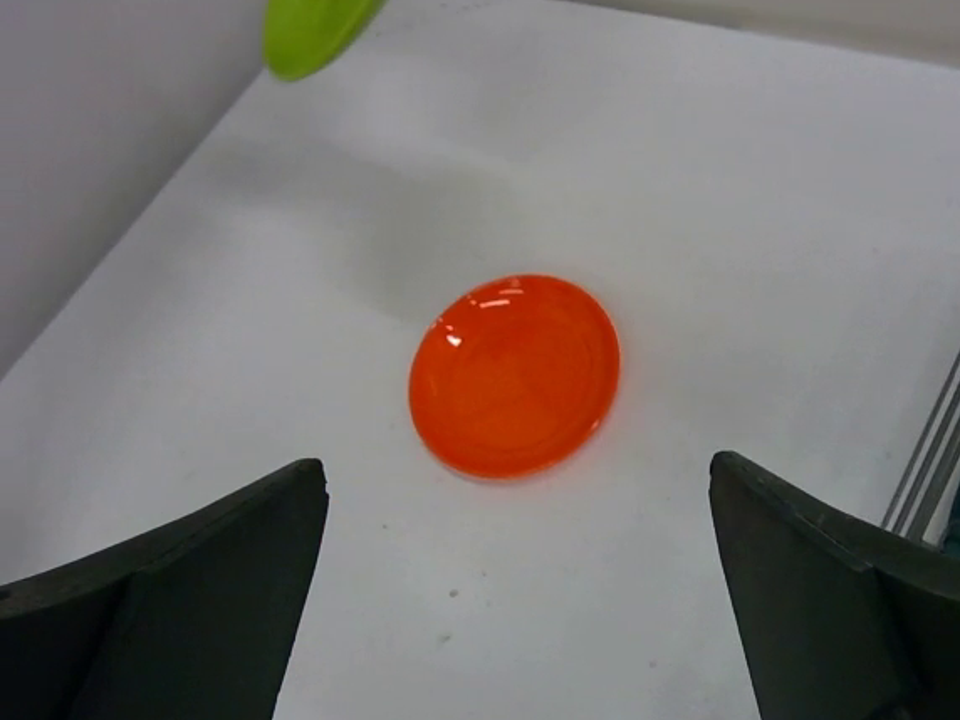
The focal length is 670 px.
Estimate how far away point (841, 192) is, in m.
0.449
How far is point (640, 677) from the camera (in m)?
0.364
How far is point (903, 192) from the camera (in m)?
0.436
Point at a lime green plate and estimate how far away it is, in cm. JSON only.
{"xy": [314, 14], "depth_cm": 29.2}
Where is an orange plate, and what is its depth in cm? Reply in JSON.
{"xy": [516, 366], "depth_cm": 46.0}
